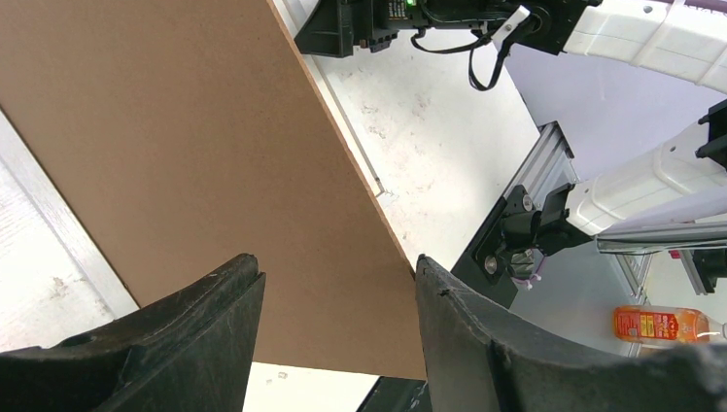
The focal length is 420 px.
[request] Give me the depth of the spot at (x=377, y=338). [cm] No need to be exact.
[reply] 18
[request] Which is closer to where the photo was taken from, the spot at (x=352, y=69) or the orange bottle at (x=665, y=326)?
[reply] spot at (x=352, y=69)
[request] Which one's nearer, the spot at (x=505, y=41) or the spot at (x=146, y=314)?
[reply] spot at (x=146, y=314)
[request] distance camera the spot at (x=344, y=77)
[cm] No need to be exact.
[reply] 56
[request] Is the distance from the camera to the spot at (x=155, y=289) smaller than the distance from the camera to the spot at (x=266, y=138)? Reply YES or NO.
[reply] NO
